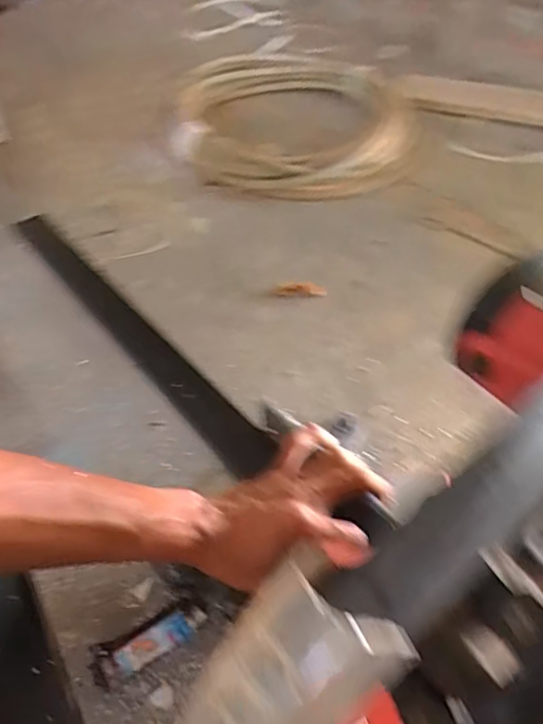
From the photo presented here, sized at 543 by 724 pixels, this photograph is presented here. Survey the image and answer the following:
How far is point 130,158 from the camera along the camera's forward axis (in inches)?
39.08

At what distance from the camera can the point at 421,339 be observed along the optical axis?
2.271ft

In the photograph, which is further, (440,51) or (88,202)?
(440,51)

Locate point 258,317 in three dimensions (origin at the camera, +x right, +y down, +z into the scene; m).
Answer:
(-0.015, -0.055, 0.746)

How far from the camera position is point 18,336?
2.494 feet

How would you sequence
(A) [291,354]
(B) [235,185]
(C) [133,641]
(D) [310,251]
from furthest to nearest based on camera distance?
(B) [235,185], (D) [310,251], (A) [291,354], (C) [133,641]

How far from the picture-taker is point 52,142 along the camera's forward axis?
1.016m

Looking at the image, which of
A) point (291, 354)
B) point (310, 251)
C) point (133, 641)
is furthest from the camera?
point (310, 251)

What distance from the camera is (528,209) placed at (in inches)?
33.78

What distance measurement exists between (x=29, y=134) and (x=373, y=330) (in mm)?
721

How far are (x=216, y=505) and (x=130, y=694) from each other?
185 mm

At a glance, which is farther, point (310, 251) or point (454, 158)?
point (454, 158)

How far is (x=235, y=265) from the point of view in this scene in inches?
32.19

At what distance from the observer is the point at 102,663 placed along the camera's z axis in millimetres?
462

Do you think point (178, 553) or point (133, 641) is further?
point (133, 641)

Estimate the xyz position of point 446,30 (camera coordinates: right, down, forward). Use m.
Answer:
(0.369, -0.688, 1.240)

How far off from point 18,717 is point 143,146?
88.5 cm

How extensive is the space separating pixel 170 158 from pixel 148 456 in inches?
22.65

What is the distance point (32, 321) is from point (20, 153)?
35.0 cm

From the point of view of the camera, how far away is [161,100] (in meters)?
1.134

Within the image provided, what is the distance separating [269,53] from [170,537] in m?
1.115

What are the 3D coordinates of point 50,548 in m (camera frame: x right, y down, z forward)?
(-0.132, 0.113, 0.339)

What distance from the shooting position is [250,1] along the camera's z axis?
133.8 cm
